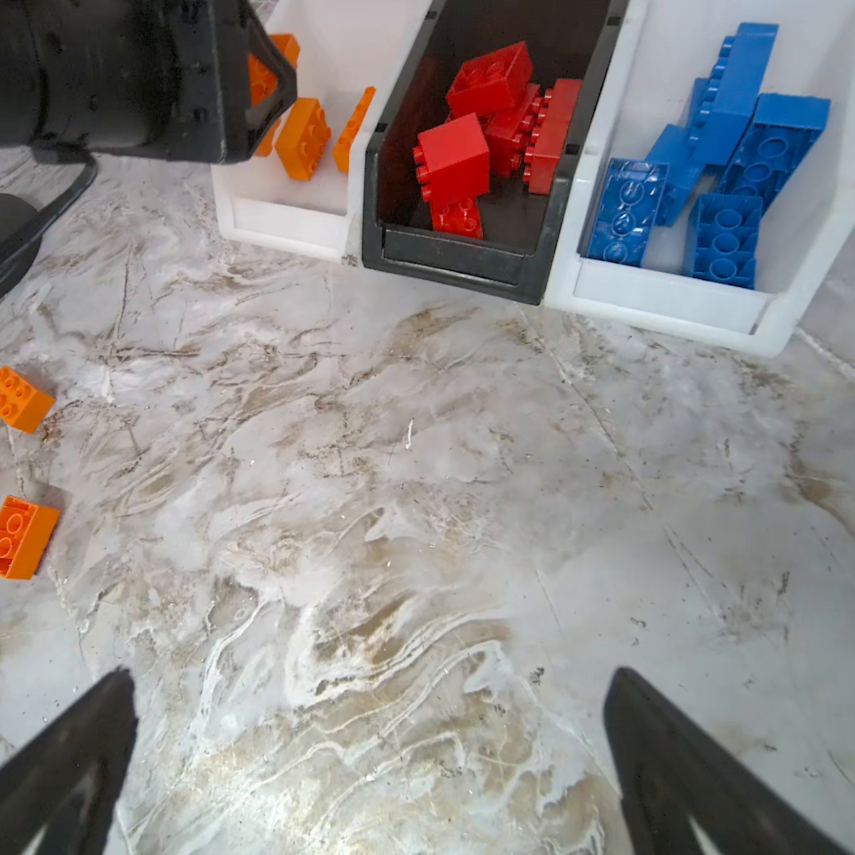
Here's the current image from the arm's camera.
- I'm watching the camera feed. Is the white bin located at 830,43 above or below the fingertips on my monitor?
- above
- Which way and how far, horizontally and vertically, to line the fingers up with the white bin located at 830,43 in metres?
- 0.255m right; 0.144m up
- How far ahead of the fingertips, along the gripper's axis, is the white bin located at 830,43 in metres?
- 0.257m
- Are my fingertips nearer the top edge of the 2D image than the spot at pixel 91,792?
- yes
